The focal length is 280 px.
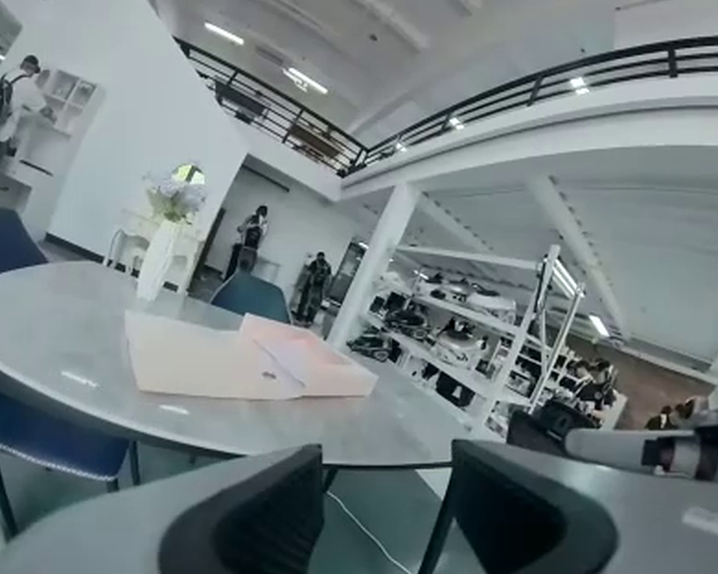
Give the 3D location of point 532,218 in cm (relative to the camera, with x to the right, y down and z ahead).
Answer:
(213.0, -89.5, 303.6)

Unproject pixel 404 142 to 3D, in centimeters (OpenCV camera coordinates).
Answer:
(76.6, -259.8, 467.0)

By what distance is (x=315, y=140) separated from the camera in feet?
17.537

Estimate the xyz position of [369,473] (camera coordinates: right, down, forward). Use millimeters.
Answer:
(44, 1113, 1444)

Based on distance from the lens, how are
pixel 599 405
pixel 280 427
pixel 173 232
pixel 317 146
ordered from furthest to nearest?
pixel 317 146, pixel 599 405, pixel 173 232, pixel 280 427

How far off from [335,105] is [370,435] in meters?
9.099

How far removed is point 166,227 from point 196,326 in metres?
0.265

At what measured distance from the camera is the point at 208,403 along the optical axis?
37.8 centimetres

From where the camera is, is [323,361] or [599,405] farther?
[599,405]

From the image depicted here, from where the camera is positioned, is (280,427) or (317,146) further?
(317,146)

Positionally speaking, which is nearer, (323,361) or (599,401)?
(323,361)

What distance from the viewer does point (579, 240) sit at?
256.5 cm

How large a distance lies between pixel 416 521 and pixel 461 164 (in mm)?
2794

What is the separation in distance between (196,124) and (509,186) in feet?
12.390

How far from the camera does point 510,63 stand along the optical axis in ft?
10.959

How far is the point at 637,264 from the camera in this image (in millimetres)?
2387

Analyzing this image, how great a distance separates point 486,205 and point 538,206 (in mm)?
702

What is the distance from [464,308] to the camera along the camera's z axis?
197.3 centimetres

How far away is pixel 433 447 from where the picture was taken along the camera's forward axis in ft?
1.749

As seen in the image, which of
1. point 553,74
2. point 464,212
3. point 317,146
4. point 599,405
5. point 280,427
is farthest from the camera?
point 317,146

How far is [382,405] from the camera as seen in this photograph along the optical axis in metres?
0.677

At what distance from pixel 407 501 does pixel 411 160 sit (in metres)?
3.365

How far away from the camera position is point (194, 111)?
9.651ft
